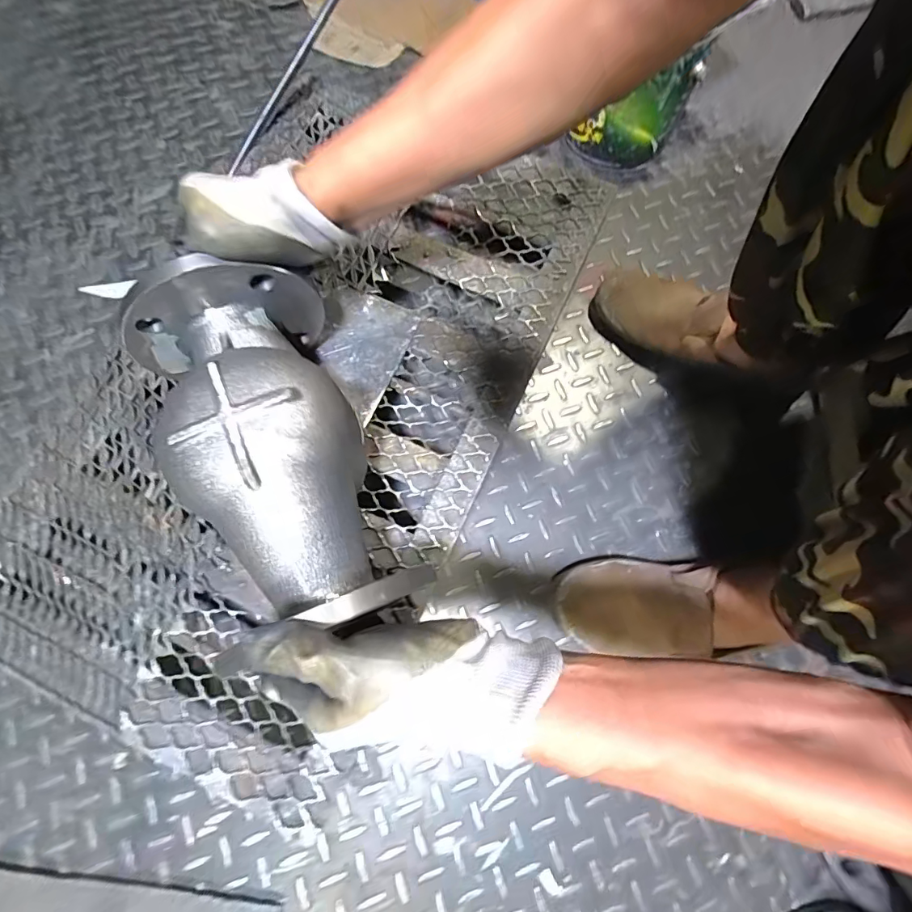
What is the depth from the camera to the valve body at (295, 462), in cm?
34.9
